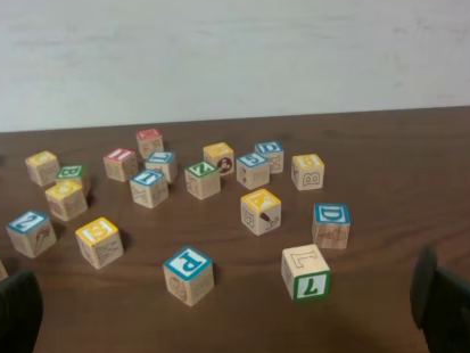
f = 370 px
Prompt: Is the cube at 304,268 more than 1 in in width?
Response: yes

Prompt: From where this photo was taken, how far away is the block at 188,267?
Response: roughly 29.5 cm

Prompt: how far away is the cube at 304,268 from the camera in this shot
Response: roughly 29.0 cm

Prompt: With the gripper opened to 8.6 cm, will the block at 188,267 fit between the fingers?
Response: yes

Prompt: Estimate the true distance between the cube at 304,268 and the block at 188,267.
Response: roughly 9.2 cm

